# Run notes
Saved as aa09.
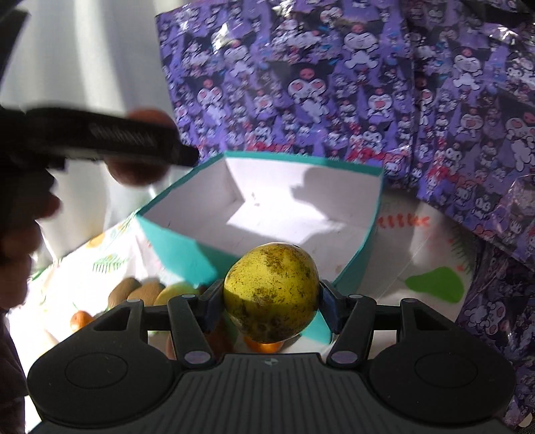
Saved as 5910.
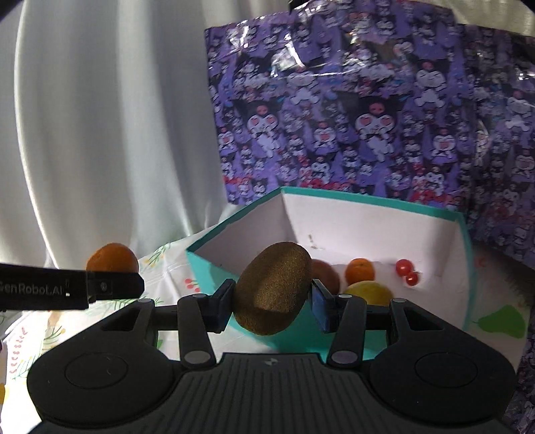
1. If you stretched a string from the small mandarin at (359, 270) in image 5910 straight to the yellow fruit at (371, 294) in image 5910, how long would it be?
0.068 m
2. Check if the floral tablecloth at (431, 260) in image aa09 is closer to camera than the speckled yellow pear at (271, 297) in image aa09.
No
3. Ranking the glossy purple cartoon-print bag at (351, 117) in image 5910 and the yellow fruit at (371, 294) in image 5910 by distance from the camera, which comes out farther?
The glossy purple cartoon-print bag
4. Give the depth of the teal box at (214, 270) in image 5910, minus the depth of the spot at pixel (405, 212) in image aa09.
-0.143 m
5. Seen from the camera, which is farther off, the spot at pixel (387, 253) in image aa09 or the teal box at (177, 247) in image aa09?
The spot at pixel (387, 253) in image aa09
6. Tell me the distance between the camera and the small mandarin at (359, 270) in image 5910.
0.310 m
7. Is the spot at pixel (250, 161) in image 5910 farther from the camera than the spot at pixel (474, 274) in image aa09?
Yes
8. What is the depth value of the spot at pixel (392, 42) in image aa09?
0.261 m
